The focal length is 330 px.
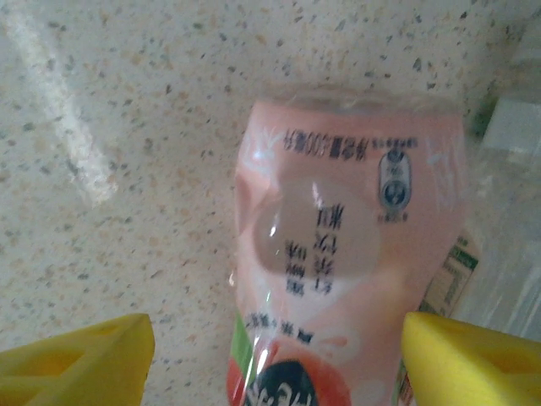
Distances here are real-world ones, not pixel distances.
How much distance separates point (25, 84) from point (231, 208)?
0.260 feet

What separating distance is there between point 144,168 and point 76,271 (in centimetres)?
5.5

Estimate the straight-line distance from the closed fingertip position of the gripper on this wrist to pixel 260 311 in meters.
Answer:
0.009

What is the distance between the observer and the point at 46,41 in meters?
0.100

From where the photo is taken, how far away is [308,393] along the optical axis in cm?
10.2

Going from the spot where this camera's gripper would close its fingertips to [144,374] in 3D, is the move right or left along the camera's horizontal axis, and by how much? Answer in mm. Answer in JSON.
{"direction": "left", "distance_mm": 36}

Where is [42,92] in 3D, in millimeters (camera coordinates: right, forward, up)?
(-74, 106, 37)

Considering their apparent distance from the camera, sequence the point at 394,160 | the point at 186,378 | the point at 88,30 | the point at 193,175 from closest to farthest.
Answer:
the point at 394,160
the point at 88,30
the point at 193,175
the point at 186,378

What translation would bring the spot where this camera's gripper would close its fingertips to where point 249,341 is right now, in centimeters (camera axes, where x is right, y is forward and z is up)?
(-0.9, 1.8, -1.1)

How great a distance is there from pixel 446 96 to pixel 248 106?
0.251ft

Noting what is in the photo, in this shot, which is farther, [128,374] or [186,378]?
[186,378]

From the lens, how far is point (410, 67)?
0.119 m

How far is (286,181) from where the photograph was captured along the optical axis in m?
0.076

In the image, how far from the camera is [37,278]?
135 mm

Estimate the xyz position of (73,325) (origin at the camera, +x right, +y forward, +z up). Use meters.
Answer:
(-0.089, 0.147, -0.053)

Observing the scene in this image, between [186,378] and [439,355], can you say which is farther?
[186,378]

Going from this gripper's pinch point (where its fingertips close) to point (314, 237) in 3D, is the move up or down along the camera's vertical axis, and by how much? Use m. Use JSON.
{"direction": "up", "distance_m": 0.027}

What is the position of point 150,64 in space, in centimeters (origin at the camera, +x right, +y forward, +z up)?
(-3.9, 10.7, 4.6)

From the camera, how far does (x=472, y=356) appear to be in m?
0.065

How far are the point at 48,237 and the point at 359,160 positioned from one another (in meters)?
0.122

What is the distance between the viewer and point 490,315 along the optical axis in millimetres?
185

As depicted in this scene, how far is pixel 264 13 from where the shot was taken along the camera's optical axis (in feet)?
0.346

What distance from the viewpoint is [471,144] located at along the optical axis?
13.6 cm

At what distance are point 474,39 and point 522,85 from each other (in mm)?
23

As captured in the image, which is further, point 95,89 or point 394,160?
point 95,89

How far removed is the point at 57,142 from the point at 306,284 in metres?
0.097

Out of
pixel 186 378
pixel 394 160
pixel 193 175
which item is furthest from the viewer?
pixel 186 378
